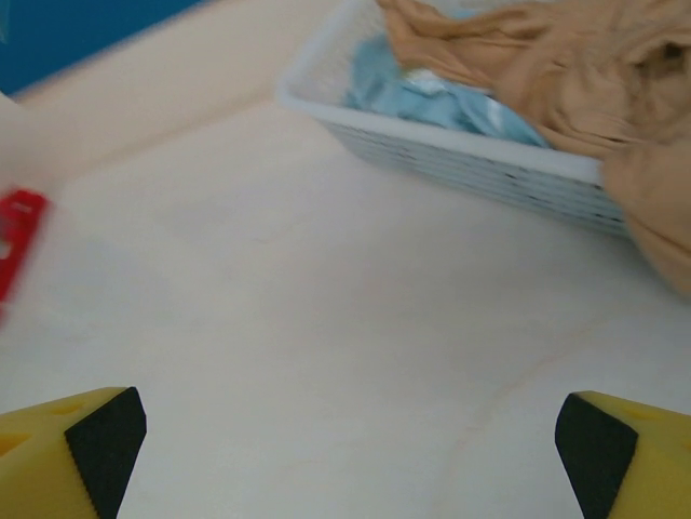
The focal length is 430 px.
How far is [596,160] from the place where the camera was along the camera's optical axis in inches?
8.14

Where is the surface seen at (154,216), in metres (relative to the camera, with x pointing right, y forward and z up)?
(-0.226, 0.507, 0.051)

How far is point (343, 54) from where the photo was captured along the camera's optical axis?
1.248ft

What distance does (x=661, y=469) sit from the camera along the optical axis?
0.07 m

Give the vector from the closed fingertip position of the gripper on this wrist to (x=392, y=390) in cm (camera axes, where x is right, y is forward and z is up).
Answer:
(3.2, 19.8, -5.7)

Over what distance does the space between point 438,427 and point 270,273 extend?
0.20 metres

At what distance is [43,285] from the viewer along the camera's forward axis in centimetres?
52.0

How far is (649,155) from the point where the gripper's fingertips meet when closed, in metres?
0.18

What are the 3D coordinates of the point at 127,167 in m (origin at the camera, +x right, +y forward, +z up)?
(-0.305, 0.596, 0.131)

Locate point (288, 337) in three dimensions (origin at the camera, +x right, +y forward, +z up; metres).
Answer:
(-0.044, 0.345, -0.064)

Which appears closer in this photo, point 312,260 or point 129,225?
point 312,260

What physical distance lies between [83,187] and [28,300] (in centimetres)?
18.2

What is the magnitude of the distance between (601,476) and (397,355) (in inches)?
8.89

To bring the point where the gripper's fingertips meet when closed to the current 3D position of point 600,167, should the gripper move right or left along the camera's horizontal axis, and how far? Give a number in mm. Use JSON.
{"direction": "right", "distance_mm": 123}

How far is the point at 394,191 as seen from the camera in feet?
1.25

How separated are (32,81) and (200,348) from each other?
42.2cm

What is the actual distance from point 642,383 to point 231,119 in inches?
20.27

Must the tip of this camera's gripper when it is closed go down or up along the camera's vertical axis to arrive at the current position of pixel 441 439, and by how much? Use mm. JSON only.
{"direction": "down", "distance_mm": 79}

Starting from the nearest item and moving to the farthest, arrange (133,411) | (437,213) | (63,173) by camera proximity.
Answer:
1. (133,411)
2. (437,213)
3. (63,173)

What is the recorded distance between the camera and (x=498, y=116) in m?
0.26

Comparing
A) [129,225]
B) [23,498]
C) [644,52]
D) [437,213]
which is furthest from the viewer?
[129,225]

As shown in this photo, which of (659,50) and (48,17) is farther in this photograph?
(48,17)

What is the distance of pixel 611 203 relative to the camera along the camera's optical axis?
0.810 feet

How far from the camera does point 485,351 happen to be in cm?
28.2

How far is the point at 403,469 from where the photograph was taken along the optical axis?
26.3cm

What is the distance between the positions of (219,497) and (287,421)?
7.0 cm

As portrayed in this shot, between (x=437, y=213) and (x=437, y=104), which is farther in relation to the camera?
(x=437, y=213)
